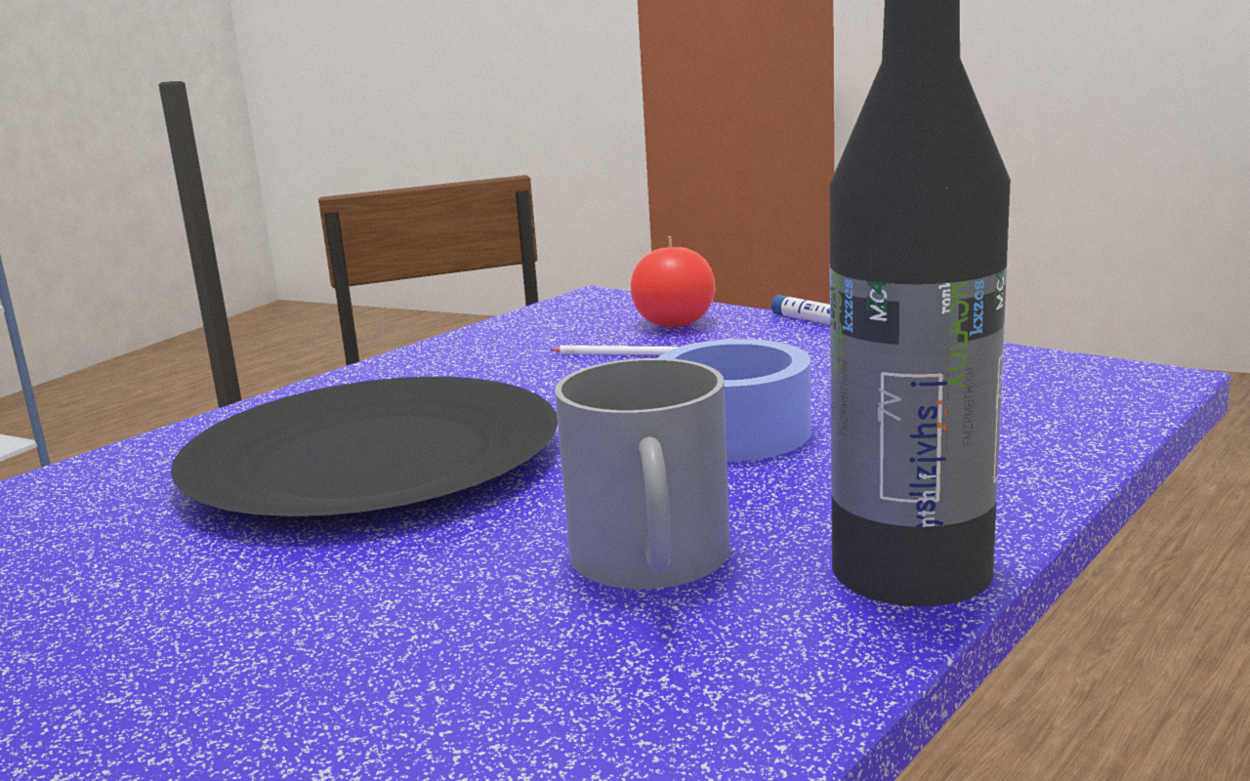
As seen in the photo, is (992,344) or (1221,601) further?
(1221,601)

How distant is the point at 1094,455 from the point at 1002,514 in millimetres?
104

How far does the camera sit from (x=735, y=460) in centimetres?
70.1

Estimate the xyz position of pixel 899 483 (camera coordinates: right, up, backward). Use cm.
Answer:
(12.1, -4.1, -50.9)

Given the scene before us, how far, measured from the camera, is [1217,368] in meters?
3.503

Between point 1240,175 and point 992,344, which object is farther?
point 1240,175

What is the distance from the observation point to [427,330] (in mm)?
4520

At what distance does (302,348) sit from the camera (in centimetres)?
439.3

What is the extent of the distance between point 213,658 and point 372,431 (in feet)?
0.901

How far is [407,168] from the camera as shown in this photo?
4634mm

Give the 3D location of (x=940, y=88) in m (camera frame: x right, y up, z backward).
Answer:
(0.128, 0.122, -0.470)

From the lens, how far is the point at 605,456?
53.9 cm

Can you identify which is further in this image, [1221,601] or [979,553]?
[1221,601]

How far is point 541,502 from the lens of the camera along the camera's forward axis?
66.2 centimetres

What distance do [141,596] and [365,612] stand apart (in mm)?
123

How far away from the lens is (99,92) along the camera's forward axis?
4.265 metres

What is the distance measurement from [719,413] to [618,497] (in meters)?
0.063

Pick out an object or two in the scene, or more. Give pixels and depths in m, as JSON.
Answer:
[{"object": "pen", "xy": [612, 349], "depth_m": 0.923}, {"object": "plate", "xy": [364, 446], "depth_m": 0.754}]
